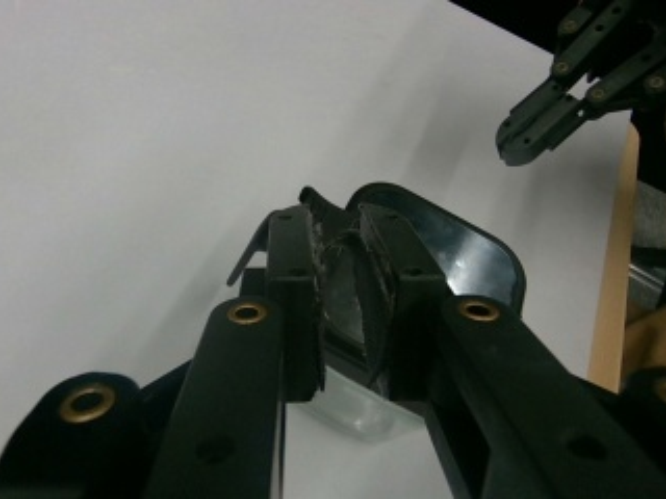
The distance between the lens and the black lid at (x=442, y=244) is 178 millimeters.
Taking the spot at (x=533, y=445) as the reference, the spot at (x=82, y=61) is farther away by 228 millimeters.
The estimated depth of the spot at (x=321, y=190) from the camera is 283 millimeters.
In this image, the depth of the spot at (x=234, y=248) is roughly 245 millimeters.
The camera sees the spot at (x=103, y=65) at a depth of 283 millimeters.
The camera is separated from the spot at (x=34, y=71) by 265 millimeters.
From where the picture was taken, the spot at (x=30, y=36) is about 278 millimeters away.
